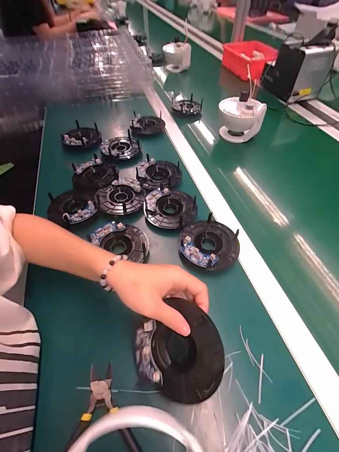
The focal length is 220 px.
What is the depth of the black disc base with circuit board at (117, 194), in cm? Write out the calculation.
Edges: (95, 196), (145, 196)
Physical size ≈ 10.0 cm
Apparent size = 145 - 95 = 50 px
Distance = focal length · physical size / apparent size = 220 · 10.0 / 50 = 44.0 cm
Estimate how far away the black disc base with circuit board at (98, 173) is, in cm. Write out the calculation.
Edges: (72, 176), (118, 176)
Physical size ≈ 10.3 cm
Apparent size = 118 - 72 = 46 px
Distance = focal length · physical size / apparent size = 220 · 10.3 / 46 = 49.3 cm
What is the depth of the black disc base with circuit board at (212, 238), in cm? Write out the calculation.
Edges: (178, 242), (239, 242)
Physical size ≈ 10.4 cm
Apparent size = 239 - 178 = 61 px
Distance = focal length · physical size / apparent size = 220 · 10.4 / 61 = 37.5 cm
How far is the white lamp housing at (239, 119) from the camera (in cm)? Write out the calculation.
Edges: (218, 109), (266, 109)
Physical size ≈ 13.3 cm
Apparent size = 266 - 218 = 48 px
Distance = focal length · physical size / apparent size = 220 · 13.3 / 48 = 61.0 cm
